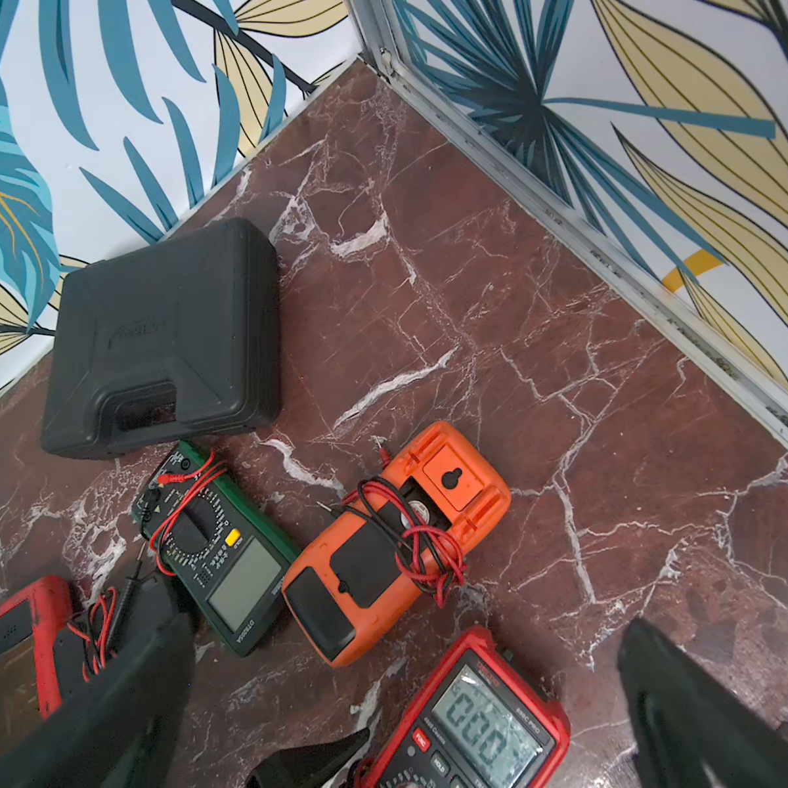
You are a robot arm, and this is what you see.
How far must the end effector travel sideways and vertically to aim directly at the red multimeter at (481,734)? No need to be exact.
2 in to the right, 8 in down

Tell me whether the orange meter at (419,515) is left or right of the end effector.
right

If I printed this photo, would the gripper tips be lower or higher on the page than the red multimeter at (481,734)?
higher

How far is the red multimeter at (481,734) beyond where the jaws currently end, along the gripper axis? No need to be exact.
roughly 4 in

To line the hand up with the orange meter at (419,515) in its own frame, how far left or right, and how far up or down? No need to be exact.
1 in to the right, 5 in down

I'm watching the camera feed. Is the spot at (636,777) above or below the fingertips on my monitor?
below

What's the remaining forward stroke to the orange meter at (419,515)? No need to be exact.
roughly 7 in

